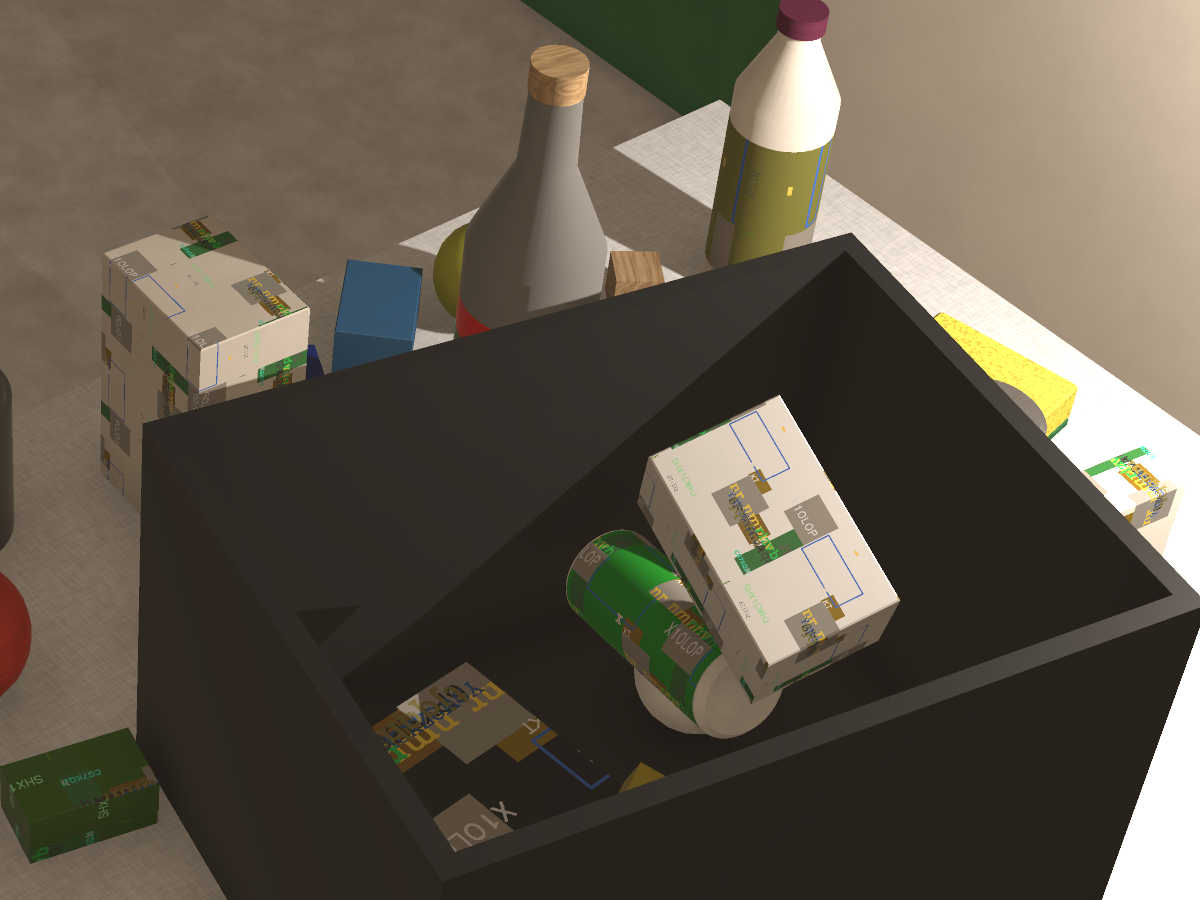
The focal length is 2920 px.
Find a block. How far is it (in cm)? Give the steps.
Location: (376, 313)
Edges: (337, 315), (416, 325)
Span in pixels = √((416 - 337)² + (325 - 315)²) = 80 px
Physical span ≈ 4.7 cm
Depth = focal length × physical span / span in pixels = 2920 × 4.7 / 80 = 171.6 cm
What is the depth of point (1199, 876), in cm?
151.8
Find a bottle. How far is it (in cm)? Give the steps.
Location: (776, 143)
Edges: (727, 129), (830, 148)
Span in pixels = √((830 - 727)² + (148 - 129)²) = 105 px
Physical span ≈ 6.3 cm
Depth = focal length × physical span / span in pixels = 2920 × 6.3 / 105 = 175.2 cm
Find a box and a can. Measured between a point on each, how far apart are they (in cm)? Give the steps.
Box: at (79, 795), depth ≈ 142.8 cm
Can: at (660, 631), depth ≈ 144.3 cm
Difference across the image ≈ 29.5 cm
Depth difference = 144.3 - 142.8 = 1.5 cm
Total distance = √(difference across the image² + depth difference²) = √(29.5² + 1.5²) = 29.5 cm
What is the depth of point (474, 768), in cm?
146.2
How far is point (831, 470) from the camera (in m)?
1.59
